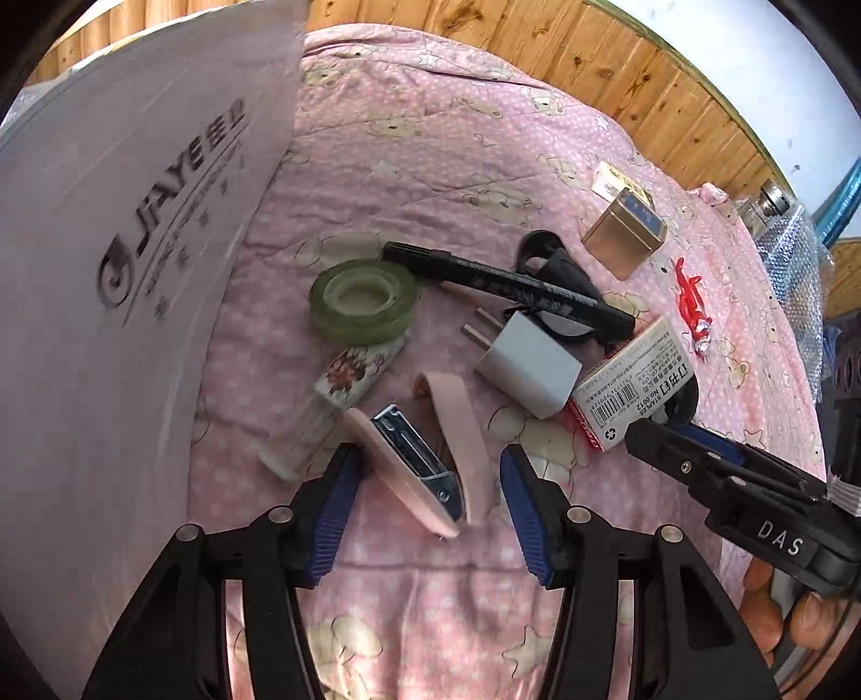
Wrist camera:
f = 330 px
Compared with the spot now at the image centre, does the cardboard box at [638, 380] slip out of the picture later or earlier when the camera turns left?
earlier
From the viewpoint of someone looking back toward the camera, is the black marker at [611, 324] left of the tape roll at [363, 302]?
yes
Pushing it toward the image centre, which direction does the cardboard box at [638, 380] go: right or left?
left
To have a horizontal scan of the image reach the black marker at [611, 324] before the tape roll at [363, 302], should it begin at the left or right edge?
right
